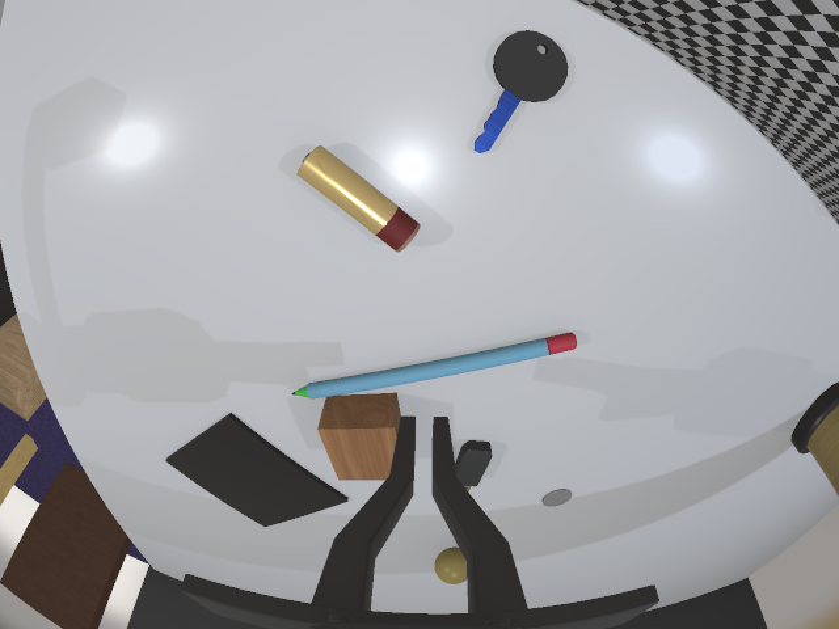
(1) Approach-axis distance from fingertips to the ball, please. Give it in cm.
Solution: 2.5cm
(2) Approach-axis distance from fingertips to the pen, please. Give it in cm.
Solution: 4.4cm
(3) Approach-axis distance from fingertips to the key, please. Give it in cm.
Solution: 5.0cm
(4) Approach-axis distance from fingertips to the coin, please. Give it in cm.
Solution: 5.0cm
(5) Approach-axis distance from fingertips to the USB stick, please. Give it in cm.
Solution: 4.1cm
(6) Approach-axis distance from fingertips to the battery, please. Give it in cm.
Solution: 3.8cm
